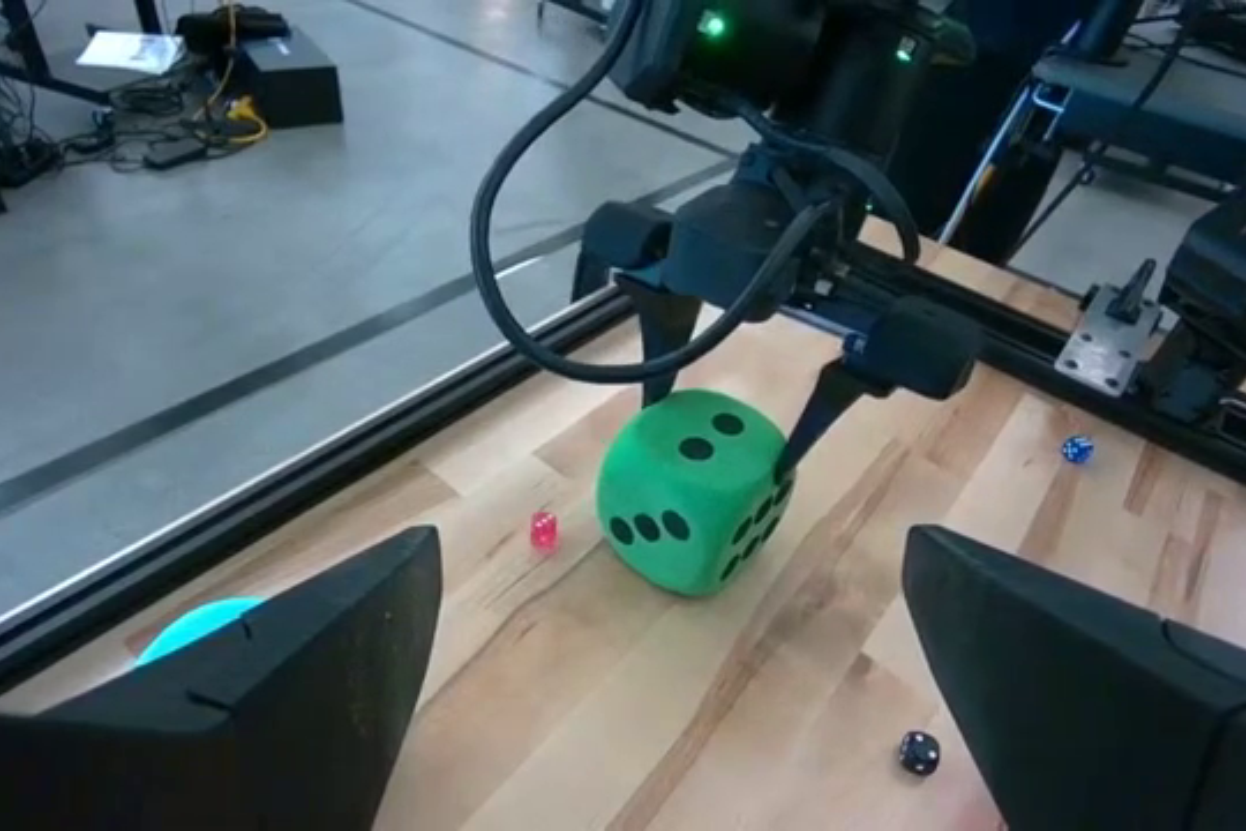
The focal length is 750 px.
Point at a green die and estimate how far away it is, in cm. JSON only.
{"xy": [688, 499], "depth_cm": 35.1}
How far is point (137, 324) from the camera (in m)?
1.87
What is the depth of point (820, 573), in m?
0.42
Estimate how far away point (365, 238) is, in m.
2.32
